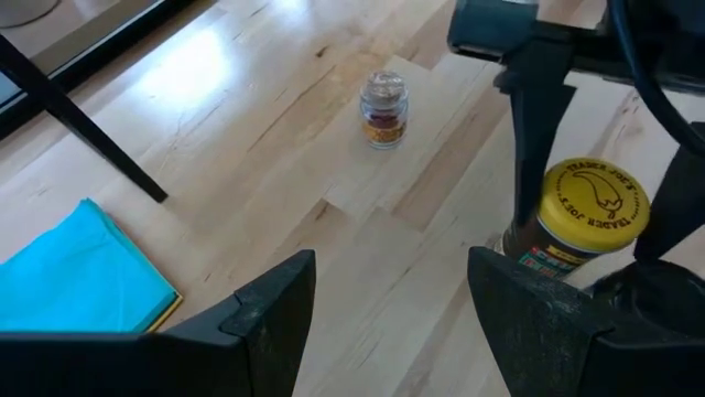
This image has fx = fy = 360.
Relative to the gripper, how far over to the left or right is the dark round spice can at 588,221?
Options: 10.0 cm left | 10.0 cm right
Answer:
10.0 cm right
